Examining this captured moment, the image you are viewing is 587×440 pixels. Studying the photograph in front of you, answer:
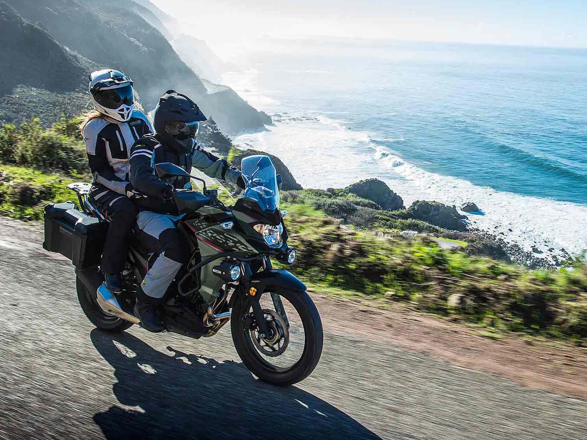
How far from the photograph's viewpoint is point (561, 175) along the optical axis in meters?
52.9

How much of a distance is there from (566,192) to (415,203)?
18925 millimetres

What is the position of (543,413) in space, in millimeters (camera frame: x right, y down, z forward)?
(1786, 1382, 3680)

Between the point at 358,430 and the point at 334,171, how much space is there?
52.3 metres

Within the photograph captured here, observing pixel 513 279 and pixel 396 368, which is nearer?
pixel 396 368

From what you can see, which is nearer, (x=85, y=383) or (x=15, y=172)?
(x=85, y=383)

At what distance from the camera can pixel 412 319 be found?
5589 millimetres

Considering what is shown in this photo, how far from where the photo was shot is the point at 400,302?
611 centimetres

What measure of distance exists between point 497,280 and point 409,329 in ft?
5.15

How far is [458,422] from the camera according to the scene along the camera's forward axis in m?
3.52

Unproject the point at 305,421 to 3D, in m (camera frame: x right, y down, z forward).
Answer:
(0.08, 1.33, 3.48)

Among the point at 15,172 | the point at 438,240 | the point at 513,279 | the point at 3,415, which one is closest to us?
the point at 3,415

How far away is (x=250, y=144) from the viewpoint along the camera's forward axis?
234 feet

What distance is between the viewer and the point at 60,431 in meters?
3.31

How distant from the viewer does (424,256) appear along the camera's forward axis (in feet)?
22.6

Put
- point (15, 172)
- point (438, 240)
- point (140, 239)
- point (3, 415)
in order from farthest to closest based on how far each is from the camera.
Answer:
point (15, 172) > point (438, 240) > point (140, 239) > point (3, 415)

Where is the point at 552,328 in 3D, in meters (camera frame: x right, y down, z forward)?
(2.70, 1.13, 5.37)

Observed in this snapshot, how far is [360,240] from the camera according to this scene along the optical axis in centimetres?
750

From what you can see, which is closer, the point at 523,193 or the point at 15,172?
the point at 15,172

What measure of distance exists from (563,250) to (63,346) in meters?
28.5

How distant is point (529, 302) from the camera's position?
5691 mm

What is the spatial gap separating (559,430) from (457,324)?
2096 millimetres

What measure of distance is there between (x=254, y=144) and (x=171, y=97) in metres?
68.7
